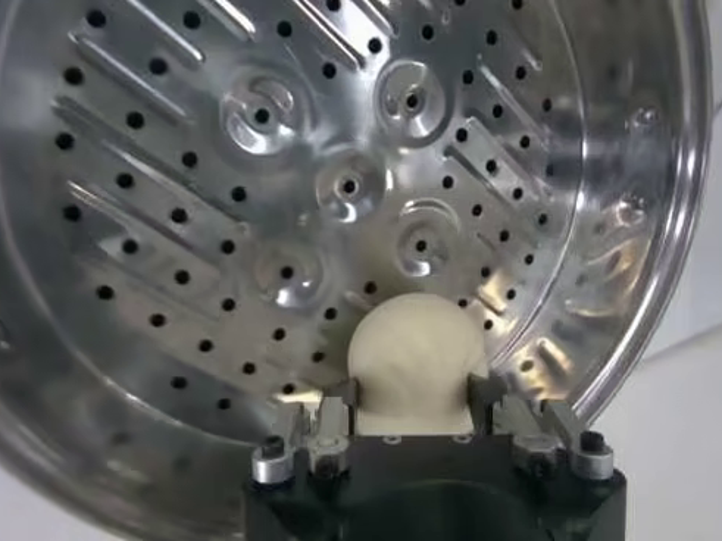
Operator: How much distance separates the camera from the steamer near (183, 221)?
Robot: 21.8 cm
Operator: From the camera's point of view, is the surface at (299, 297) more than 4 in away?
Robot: yes
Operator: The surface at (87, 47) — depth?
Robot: 18.9 cm
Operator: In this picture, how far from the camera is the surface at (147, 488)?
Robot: 18.6 cm
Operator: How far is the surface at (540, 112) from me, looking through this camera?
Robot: 25.6 cm
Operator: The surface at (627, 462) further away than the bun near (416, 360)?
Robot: yes
